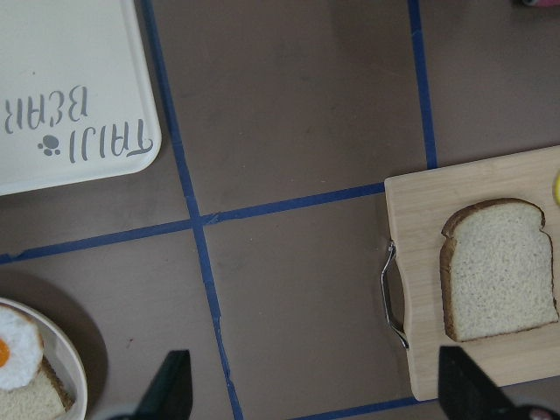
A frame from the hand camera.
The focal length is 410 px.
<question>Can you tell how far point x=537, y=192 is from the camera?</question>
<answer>Estimated at 39.0 cm.</answer>
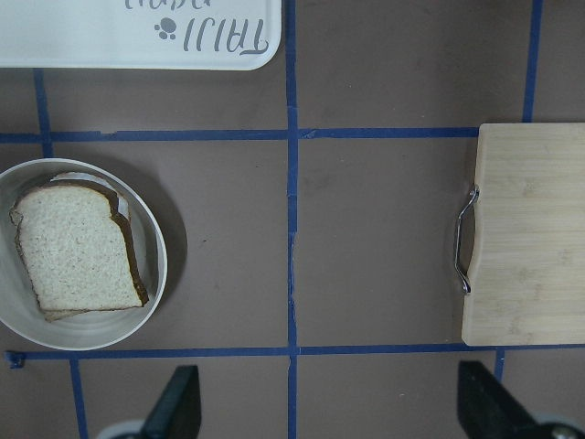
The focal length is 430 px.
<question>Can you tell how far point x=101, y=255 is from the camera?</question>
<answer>Estimated at 40.5 cm.</answer>
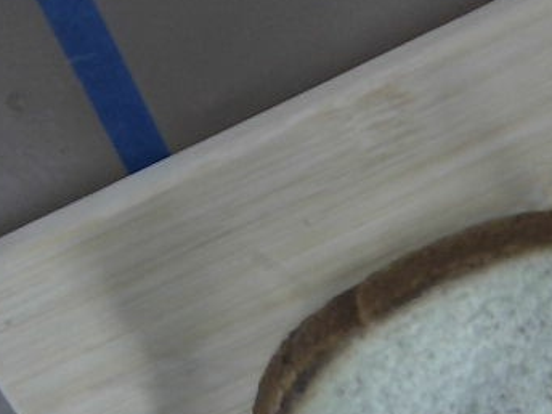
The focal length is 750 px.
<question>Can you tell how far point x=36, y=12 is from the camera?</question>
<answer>Estimated at 14.7 cm.</answer>
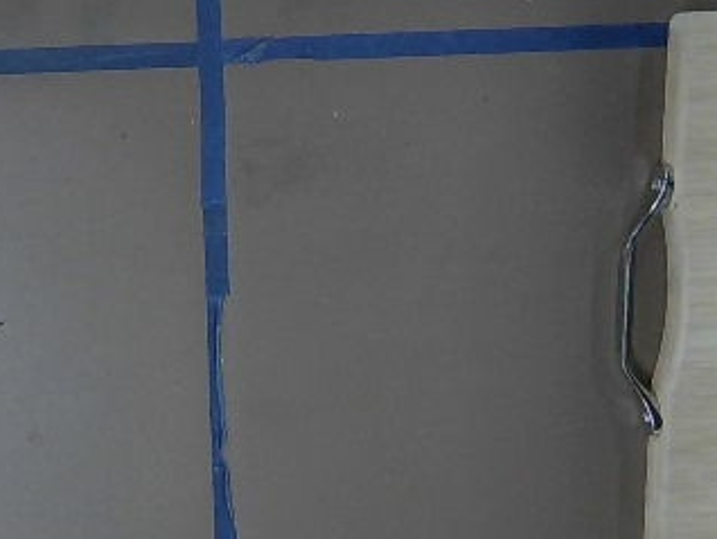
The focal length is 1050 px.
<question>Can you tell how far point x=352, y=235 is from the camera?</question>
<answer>Estimated at 44.7 cm.</answer>
